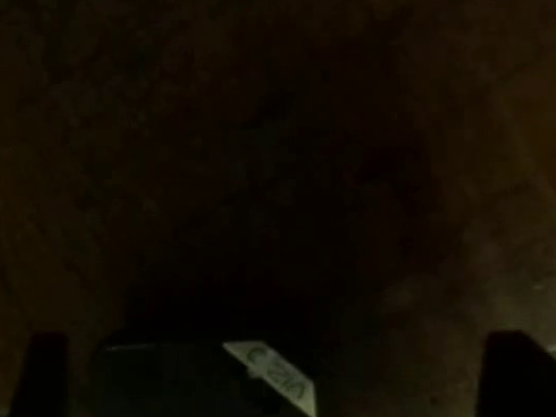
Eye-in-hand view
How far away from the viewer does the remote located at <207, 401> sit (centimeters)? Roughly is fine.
About 18 centimeters.
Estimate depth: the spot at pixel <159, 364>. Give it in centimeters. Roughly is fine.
Maybe 18 centimeters.
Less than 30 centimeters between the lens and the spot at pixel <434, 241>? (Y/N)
Y
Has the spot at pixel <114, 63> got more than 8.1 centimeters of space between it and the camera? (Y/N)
Y
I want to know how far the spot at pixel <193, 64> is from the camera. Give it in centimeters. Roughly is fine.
Roughly 19 centimeters from the viewpoint.
